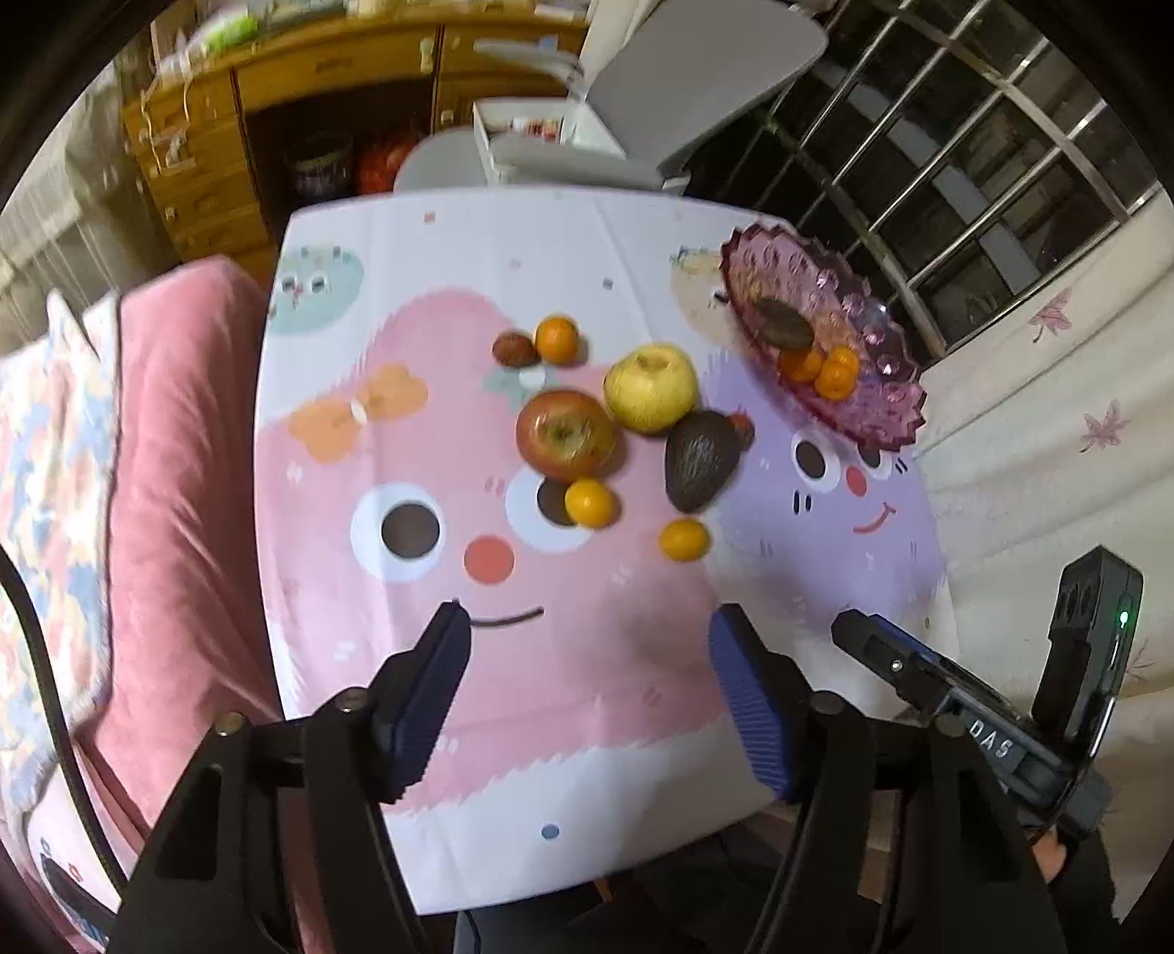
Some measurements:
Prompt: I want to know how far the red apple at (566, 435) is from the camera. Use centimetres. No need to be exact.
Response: approx. 29 centimetres

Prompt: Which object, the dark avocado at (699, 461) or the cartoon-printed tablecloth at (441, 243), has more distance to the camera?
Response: the cartoon-printed tablecloth

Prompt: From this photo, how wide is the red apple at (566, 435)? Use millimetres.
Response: approx. 75 millimetres

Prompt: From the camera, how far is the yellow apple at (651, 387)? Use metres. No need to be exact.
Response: approx. 0.31 metres

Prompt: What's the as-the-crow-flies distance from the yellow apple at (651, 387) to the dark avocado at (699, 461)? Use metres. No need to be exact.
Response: approx. 0.06 metres

